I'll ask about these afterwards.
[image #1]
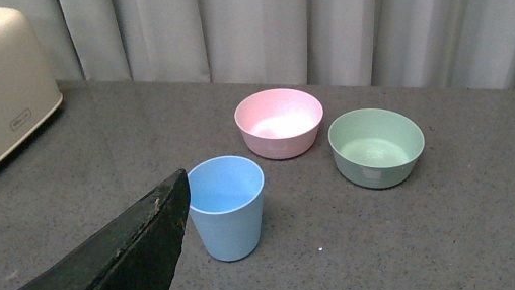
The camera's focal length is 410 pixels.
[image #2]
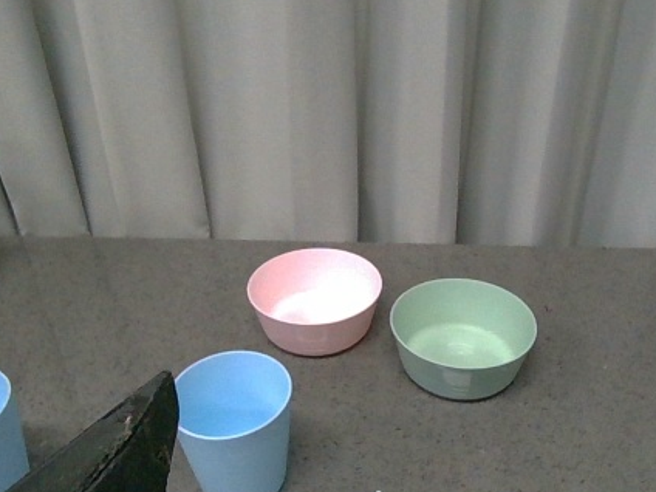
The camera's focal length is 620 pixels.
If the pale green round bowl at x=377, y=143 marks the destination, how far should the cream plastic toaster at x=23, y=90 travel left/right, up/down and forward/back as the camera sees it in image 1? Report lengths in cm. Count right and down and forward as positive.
(+48.3, +7.2, +0.5)
